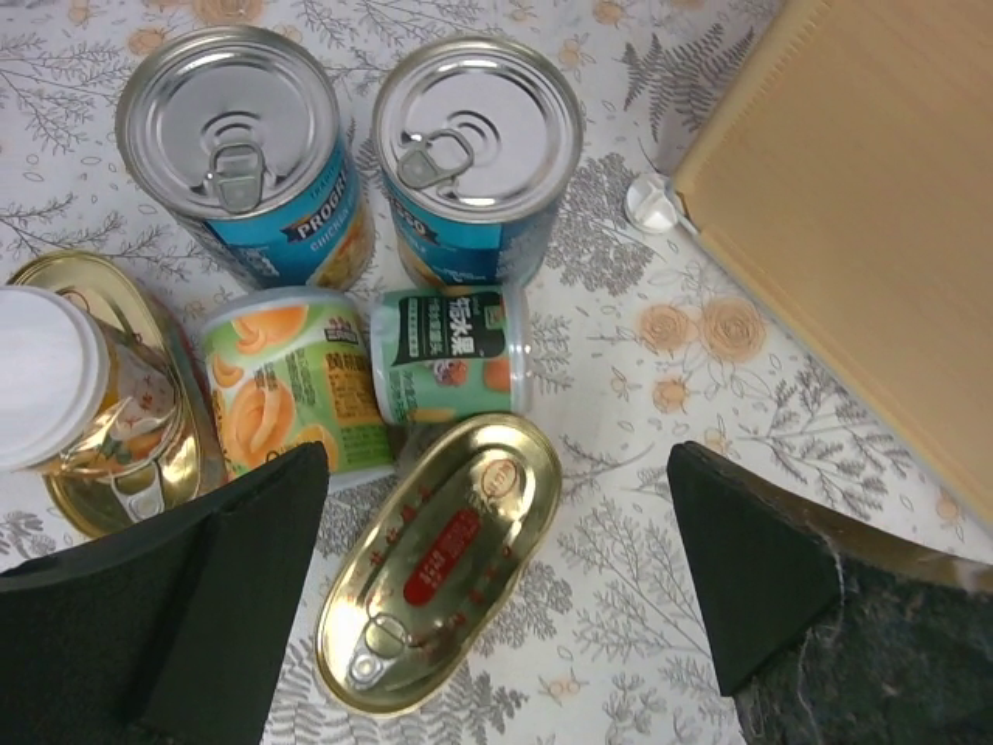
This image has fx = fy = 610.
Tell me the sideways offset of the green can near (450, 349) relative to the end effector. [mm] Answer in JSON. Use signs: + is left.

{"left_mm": 22}

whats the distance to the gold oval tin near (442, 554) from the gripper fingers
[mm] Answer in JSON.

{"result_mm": 145}

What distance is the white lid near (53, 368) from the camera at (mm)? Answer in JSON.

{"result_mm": 208}

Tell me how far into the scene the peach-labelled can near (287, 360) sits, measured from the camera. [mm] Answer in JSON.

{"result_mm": 259}

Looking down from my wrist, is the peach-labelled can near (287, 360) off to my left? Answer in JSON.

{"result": true}

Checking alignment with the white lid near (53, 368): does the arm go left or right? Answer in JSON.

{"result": "left"}

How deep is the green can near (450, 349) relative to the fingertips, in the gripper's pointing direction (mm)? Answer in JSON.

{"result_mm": 101}

